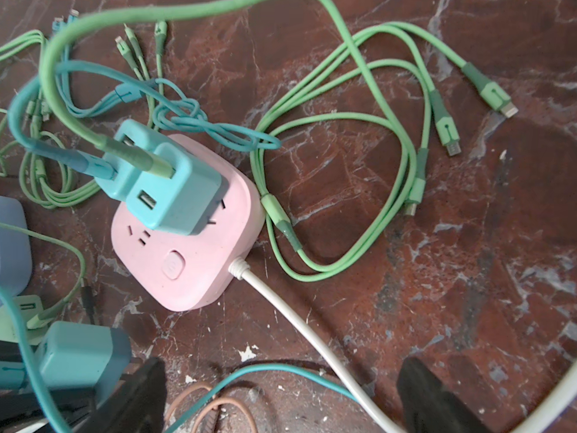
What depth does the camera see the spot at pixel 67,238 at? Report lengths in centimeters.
27
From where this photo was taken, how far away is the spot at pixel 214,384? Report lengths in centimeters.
21
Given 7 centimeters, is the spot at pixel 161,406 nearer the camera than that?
No.
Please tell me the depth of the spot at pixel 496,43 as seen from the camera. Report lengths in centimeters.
18
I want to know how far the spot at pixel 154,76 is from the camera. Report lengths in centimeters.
26
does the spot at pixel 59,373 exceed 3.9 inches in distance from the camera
Yes.
